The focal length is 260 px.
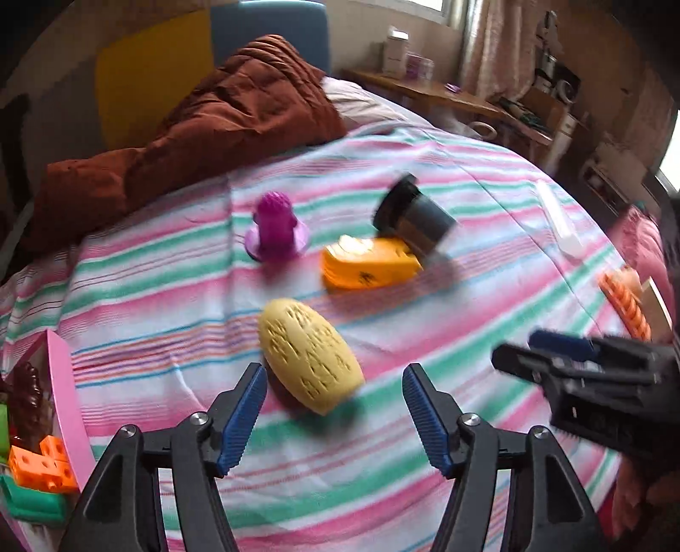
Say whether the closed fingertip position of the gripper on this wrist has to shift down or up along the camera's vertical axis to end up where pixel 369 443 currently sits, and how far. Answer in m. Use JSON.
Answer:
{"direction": "down", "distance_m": 0.047}

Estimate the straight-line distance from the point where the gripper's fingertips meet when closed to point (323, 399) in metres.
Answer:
0.019

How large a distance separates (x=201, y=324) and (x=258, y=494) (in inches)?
4.56

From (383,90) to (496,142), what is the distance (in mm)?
1027

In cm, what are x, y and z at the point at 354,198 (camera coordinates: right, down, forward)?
(2.1, -10.0, 25.2)

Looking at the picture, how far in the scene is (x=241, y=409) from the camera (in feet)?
0.277

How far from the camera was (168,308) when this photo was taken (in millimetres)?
167

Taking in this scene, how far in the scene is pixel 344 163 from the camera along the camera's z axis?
0.946 ft

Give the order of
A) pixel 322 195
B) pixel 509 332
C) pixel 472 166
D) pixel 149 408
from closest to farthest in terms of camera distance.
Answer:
pixel 149 408
pixel 509 332
pixel 322 195
pixel 472 166

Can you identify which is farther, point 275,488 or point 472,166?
point 472,166

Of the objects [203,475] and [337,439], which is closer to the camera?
[203,475]

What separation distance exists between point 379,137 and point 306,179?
17.2 centimetres

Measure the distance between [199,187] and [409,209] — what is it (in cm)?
22.9

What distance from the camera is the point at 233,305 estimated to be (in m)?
0.174

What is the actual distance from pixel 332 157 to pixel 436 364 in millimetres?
260

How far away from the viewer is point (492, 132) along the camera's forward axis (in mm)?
667

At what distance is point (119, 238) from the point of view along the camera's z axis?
203mm

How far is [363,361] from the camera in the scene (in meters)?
0.159

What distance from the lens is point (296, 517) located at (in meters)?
0.100

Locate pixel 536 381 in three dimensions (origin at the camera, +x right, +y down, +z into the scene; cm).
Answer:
(10.2, 4.3, 9.8)

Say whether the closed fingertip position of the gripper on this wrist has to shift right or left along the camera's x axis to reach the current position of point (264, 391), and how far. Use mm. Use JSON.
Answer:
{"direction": "left", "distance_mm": 33}

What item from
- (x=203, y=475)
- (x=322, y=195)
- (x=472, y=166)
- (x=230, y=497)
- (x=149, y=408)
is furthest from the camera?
(x=472, y=166)

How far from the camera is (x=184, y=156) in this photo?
0.739ft

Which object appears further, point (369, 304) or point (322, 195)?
point (322, 195)

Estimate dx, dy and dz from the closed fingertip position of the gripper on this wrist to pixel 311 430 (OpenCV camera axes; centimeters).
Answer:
(-1.2, 4.0, 0.1)

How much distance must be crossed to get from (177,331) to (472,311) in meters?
0.221

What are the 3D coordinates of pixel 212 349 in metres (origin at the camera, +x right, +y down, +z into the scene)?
(-0.078, 0.034, 0.153)
